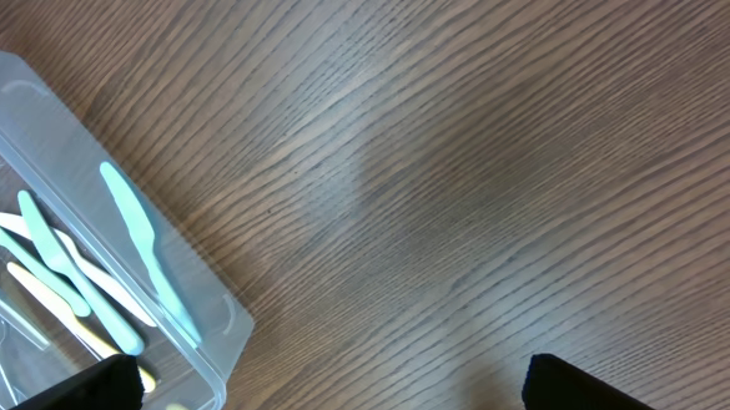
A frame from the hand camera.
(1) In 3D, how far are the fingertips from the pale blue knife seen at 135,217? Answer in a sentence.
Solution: Right now, the pale blue knife seen at 135,217 is 28.5 cm from the gripper tips.
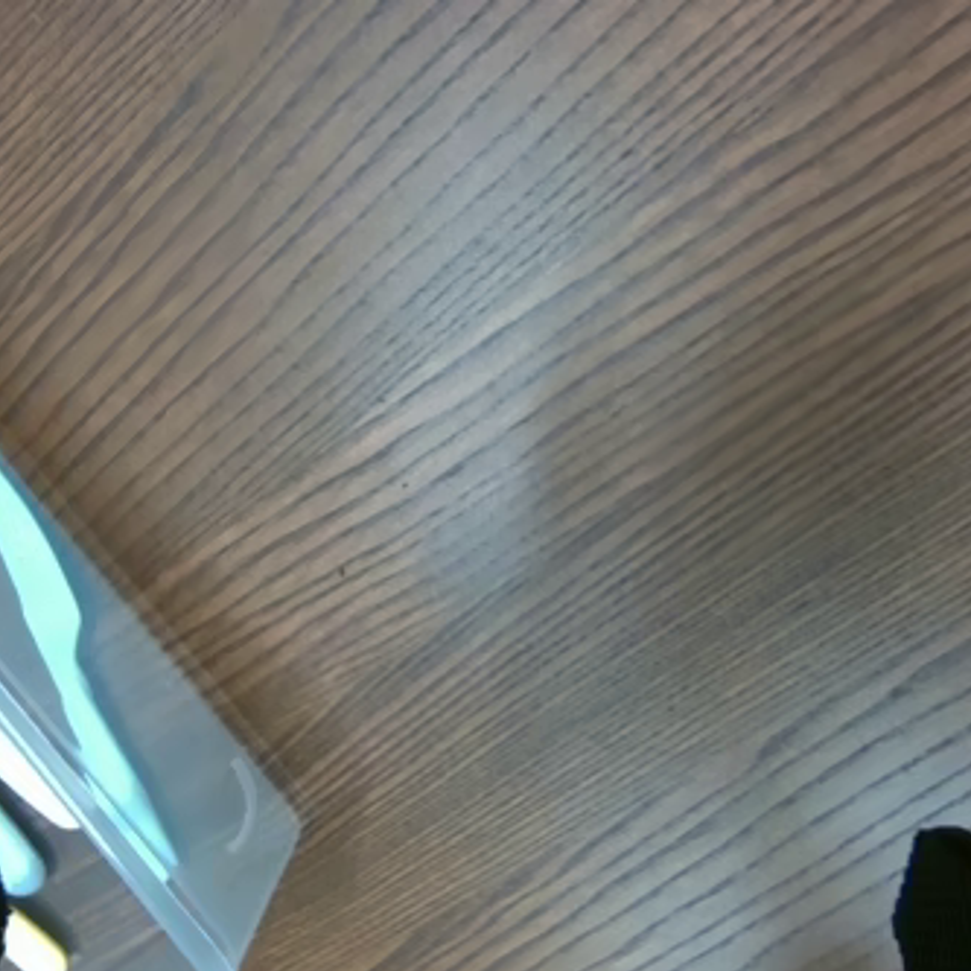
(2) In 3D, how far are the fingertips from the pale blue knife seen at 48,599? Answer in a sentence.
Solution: Right now, the pale blue knife seen at 48,599 is 28.4 cm from the gripper tips.
